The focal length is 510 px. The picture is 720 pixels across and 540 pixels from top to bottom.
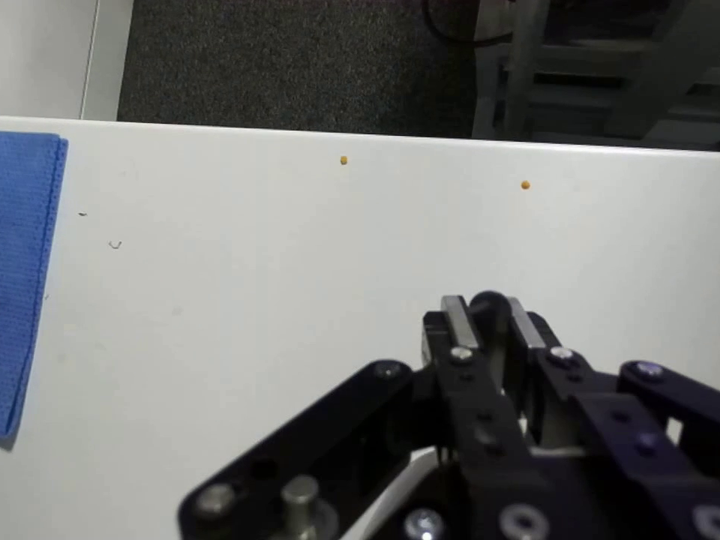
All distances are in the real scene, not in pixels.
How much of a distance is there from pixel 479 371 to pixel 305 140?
0.702 ft

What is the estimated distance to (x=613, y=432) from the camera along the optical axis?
0.088m

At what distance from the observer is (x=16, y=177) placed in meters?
0.339

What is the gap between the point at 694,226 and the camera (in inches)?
9.61

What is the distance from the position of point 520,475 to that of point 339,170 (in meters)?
0.233

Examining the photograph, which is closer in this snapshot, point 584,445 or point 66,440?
point 584,445

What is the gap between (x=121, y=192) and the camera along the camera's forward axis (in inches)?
12.73

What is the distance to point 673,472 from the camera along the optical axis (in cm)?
7.8

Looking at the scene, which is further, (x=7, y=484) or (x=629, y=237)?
(x=7, y=484)

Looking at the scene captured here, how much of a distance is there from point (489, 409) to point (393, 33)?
50.63 inches

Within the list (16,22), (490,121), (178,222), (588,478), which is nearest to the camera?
(588,478)

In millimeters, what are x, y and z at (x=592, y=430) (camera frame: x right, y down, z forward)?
(42, 29, 92)

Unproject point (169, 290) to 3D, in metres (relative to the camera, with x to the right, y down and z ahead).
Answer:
(-0.113, 0.012, 0.311)

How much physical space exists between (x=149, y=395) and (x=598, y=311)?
0.256 metres

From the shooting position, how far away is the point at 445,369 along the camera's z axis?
0.118 m

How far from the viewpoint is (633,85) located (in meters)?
0.798

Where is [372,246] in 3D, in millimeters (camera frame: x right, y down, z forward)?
(7, -13, 282)

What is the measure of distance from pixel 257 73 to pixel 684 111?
97.1 cm

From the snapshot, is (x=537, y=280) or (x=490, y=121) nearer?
(x=537, y=280)

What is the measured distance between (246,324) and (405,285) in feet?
0.311

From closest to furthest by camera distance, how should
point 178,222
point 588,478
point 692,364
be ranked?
1. point 588,478
2. point 692,364
3. point 178,222

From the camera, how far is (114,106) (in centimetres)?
140.0

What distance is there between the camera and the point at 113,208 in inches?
12.76
